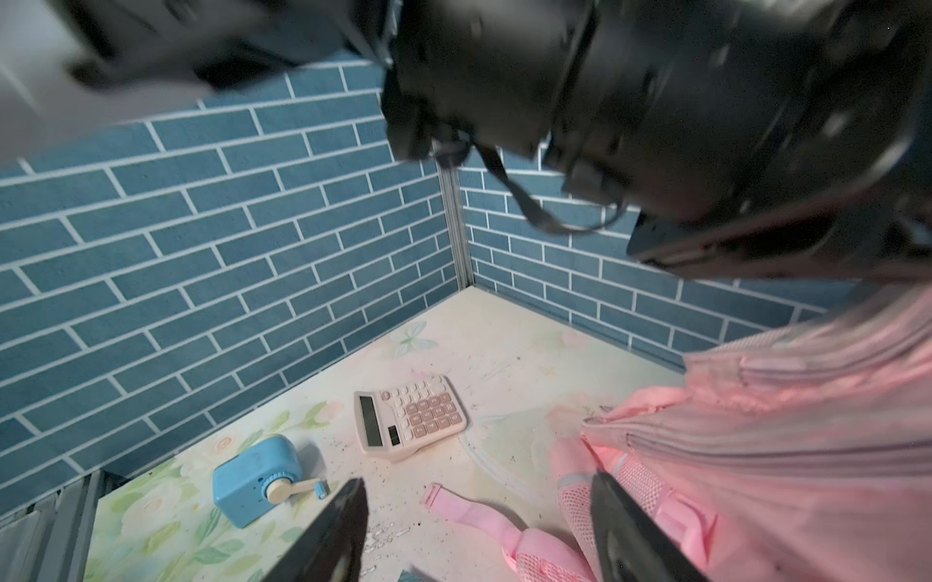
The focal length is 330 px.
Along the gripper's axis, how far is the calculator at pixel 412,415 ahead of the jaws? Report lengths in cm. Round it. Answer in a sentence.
Looking down the gripper's axis, the fingertips are behind the calculator at pixel 412,415 by 30 cm.
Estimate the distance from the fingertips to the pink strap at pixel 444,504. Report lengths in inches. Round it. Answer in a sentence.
Measured from the fingertips, the pink strap at pixel 444,504 is 13 in away.
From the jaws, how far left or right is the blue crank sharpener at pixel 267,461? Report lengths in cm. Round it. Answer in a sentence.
For the fingers to line up with the blue crank sharpener at pixel 267,461, the hand should shift 25 cm left.
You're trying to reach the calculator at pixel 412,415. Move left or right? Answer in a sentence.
For alignment with the calculator at pixel 412,415, the direction of travel is left.
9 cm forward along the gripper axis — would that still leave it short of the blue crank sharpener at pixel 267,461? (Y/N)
Y
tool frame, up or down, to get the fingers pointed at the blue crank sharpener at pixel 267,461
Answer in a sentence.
In the gripper's frame, pointing straight at the blue crank sharpener at pixel 267,461 requires the gripper to move down.
